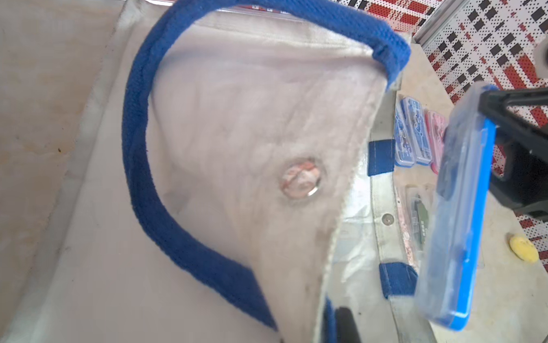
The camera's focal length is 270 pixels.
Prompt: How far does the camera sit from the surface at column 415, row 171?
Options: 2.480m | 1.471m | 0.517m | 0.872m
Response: 0.517m

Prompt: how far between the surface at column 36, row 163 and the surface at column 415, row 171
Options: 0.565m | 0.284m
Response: 0.565m

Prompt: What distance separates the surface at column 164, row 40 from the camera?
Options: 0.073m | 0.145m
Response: 0.145m

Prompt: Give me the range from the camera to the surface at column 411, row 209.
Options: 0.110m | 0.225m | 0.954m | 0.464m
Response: 0.464m

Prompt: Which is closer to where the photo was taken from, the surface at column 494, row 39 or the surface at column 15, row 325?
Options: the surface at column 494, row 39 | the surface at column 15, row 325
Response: the surface at column 15, row 325

